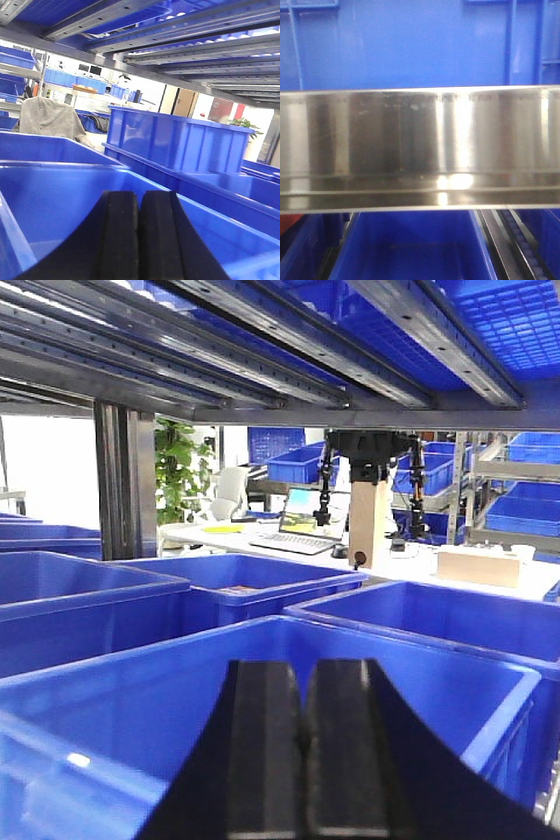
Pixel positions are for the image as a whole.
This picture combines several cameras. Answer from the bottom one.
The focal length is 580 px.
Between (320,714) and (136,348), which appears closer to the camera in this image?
(320,714)

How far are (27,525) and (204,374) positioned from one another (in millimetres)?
801

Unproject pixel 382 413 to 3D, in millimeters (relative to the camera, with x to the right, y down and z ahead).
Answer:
(182, -262, 1018)

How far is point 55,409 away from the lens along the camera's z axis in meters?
1.379

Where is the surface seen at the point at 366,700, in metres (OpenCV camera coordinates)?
(0.016, 0.026, 0.107)

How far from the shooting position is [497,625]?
39.15 inches

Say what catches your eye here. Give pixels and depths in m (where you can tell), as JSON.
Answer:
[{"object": "counter", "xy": [245, 546]}, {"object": "potted plant", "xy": [188, 455]}, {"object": "open crate", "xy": [176, 705], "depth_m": 0.539}, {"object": "cardboard box", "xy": [479, 565]}, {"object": "laptop", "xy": [304, 519]}]

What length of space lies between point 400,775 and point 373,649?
0.568 metres

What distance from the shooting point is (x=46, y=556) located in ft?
3.083

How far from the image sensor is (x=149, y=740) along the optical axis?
0.510m

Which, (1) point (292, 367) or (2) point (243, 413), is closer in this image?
(1) point (292, 367)

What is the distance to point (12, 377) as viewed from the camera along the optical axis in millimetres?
888

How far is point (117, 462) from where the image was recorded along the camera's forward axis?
1124 mm

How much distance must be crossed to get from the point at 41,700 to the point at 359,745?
1.204 feet

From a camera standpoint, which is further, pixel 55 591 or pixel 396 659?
pixel 55 591

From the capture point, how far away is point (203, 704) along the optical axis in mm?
577

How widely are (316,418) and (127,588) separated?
53.7 cm

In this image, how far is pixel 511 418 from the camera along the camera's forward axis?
0.904 meters
